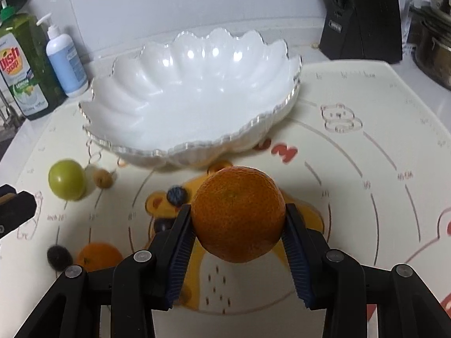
If the black knife block @ <363, 29> is nudged a bit to the right in the camera view, does the horizontal gap between it and the green fruit @ <67, 176> shrink?
A. yes
B. no
Answer: B
Is it false that the orange @ <237, 208> is closer to the camera than the black knife block @ <363, 29>?
A. no
B. yes
Answer: A
Would the black knife block @ <363, 29> appear on the left or right if this photo were shown unmirrored?
A. right
B. left
Answer: A
